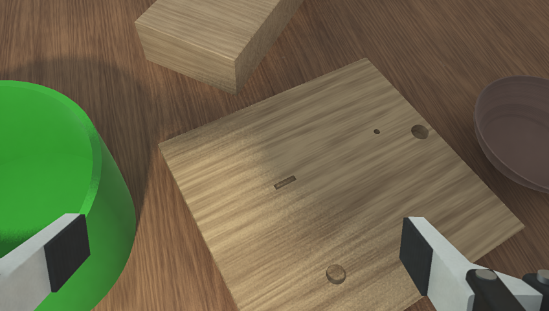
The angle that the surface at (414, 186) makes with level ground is 0 deg.
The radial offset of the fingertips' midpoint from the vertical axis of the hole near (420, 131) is 188 millimeters.
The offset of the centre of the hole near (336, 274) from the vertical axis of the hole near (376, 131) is 121 millimeters.
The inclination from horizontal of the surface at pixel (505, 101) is 51 deg.
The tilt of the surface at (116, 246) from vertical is 3 deg.
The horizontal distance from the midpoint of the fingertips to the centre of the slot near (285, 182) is 87 millimeters.
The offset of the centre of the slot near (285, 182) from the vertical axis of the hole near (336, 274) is 73 millimeters.
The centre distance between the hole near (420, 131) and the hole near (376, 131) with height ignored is 36 millimeters.
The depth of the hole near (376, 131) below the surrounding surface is 4 millimeters.
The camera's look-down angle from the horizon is 58 deg.
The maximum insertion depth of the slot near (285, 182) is 4 millimeters.
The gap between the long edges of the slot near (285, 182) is 4 millimeters.
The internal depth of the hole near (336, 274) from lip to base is 5 millimeters.
